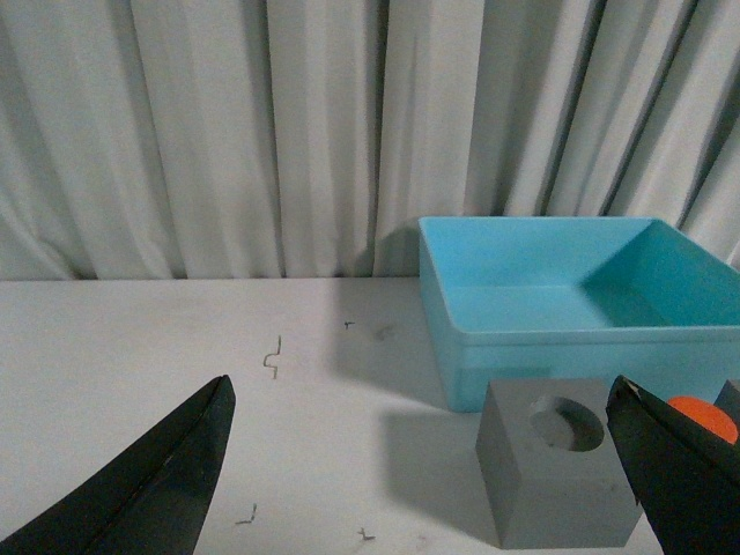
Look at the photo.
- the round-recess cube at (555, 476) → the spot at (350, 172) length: 39.6 cm
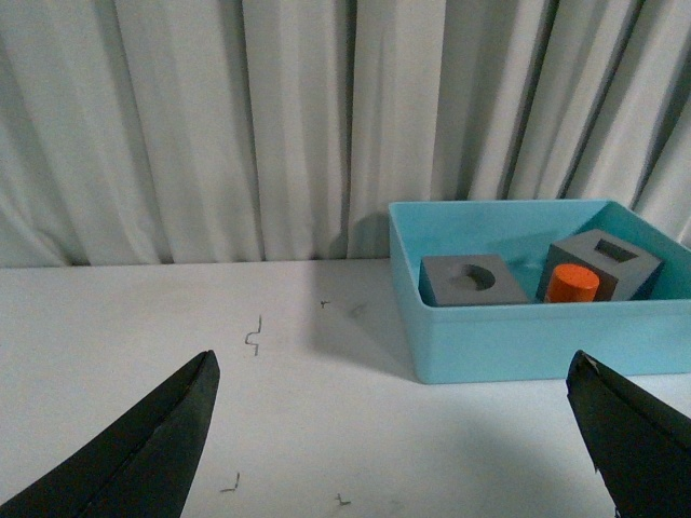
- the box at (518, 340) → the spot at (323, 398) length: 19.4 cm
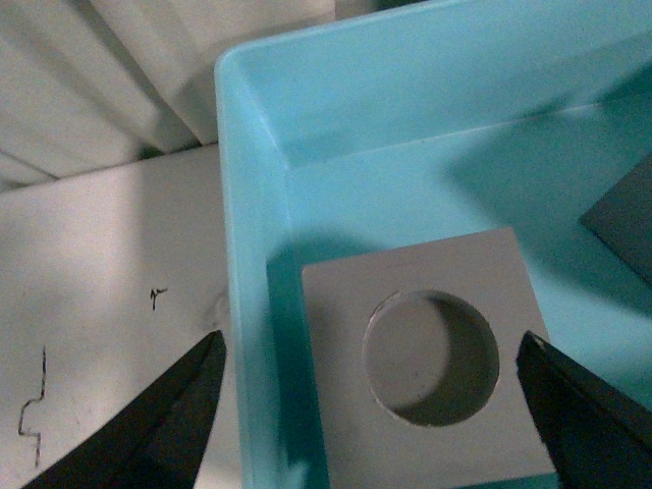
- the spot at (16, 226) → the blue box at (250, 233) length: 23.8 cm
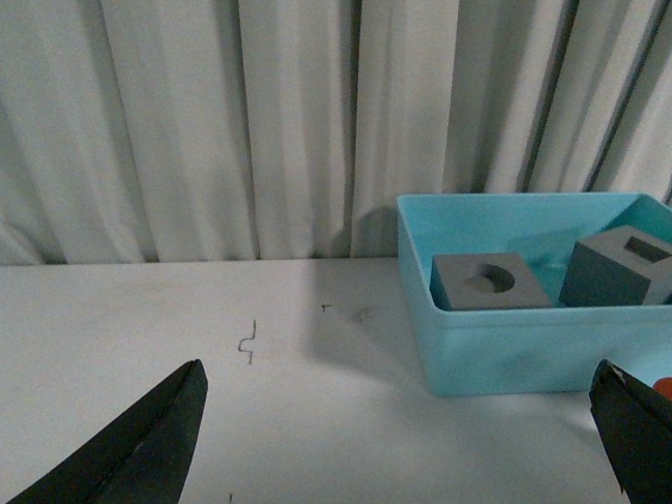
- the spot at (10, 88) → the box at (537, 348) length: 57.1 cm
